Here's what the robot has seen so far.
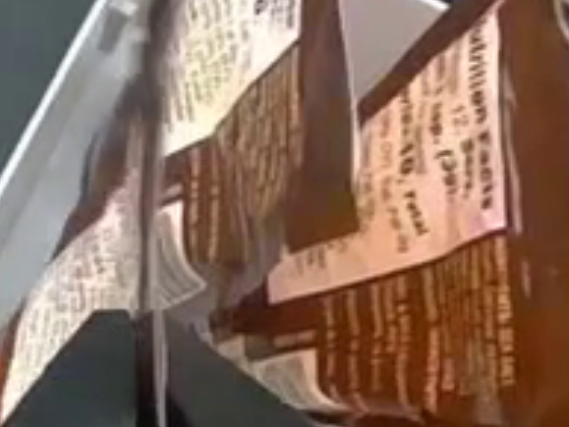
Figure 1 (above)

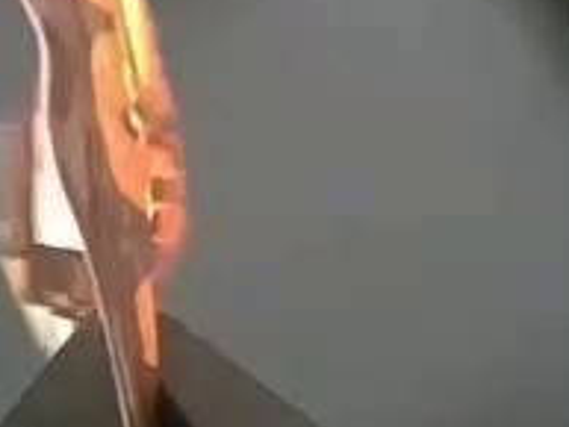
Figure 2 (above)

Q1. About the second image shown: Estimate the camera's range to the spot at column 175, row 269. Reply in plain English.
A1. It's about 31.3 cm away.

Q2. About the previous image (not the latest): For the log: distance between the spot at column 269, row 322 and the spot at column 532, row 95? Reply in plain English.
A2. 7.5 cm

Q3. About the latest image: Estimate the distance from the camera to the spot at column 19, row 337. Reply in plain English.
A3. Looks like 29.6 cm.

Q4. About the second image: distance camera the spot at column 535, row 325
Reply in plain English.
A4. The depth is 35.6 cm.

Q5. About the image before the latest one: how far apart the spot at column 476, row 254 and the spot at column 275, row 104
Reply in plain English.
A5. It comes to 3.8 cm.

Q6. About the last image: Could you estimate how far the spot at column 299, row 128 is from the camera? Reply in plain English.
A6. The depth is 33.1 cm.

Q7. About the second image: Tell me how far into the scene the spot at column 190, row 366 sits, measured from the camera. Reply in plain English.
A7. Roughly 8.9 cm from the viewpoint.

